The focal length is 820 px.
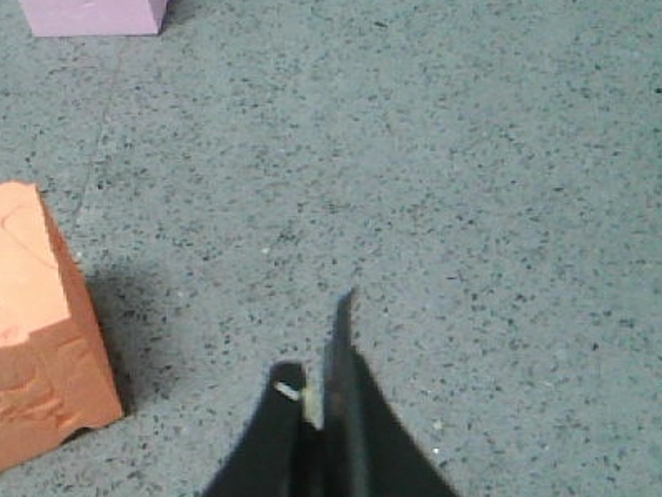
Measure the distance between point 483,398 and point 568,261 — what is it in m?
0.063

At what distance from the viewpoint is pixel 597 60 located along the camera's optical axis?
1.184ft

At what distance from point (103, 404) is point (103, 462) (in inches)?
0.71

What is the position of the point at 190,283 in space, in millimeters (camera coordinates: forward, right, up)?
(298, -51, -13)

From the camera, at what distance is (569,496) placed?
243mm

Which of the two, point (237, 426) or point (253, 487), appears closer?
point (253, 487)

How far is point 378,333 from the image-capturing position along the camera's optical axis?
28.0cm

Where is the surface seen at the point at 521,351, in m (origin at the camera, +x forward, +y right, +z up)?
(0.273, 0.062, -0.033)

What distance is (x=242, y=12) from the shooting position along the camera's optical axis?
15.73 inches

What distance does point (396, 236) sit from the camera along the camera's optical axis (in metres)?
0.305

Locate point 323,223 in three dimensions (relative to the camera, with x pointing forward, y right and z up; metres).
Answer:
(0.312, -0.003, 0.010)

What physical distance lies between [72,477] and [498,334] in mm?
143

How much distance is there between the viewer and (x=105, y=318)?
0.290m

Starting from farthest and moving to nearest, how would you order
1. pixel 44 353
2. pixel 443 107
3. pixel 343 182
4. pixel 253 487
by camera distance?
pixel 443 107 > pixel 343 182 > pixel 44 353 > pixel 253 487

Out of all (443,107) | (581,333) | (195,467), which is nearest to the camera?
(195,467)

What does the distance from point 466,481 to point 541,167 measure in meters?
0.133

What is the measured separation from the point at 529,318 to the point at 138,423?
0.133 metres

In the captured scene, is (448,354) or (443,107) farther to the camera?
(443,107)

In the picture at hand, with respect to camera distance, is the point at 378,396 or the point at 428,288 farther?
the point at 428,288

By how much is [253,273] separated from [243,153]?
0.205ft

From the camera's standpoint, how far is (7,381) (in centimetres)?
22.7

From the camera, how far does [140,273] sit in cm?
30.2

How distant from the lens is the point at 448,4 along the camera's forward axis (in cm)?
39.4
